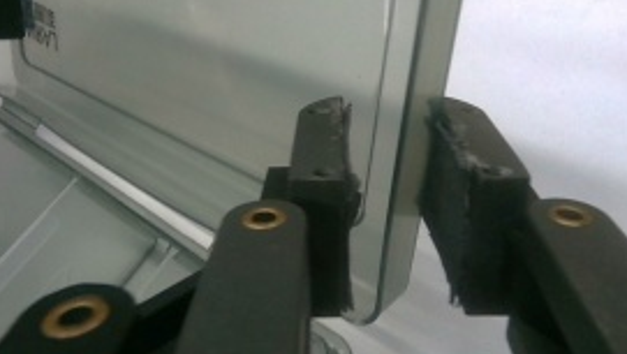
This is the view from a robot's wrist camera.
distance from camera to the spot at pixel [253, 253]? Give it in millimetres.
65
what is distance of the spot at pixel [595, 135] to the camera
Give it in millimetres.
147
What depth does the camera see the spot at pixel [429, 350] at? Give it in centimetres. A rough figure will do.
13
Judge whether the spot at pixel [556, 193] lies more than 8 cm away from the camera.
Yes.
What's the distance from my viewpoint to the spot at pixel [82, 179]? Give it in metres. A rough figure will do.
0.16
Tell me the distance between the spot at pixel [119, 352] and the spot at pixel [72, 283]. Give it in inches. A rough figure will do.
5
